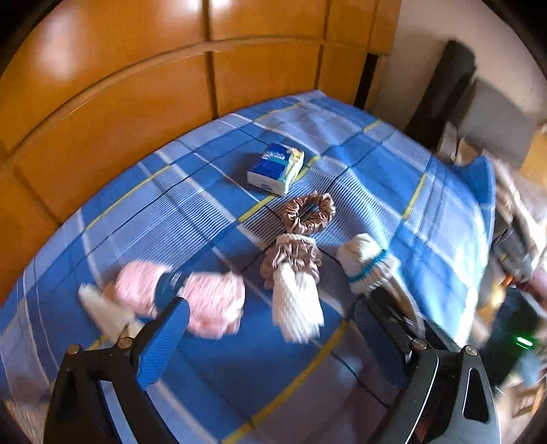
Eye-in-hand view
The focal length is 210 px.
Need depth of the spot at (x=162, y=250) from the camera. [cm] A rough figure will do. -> 21
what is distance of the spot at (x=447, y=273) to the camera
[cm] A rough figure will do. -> 21
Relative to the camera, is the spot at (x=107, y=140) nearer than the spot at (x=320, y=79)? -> Yes
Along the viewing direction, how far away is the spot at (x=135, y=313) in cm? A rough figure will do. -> 15
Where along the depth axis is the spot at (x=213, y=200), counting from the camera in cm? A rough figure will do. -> 24
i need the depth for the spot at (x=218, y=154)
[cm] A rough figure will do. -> 29
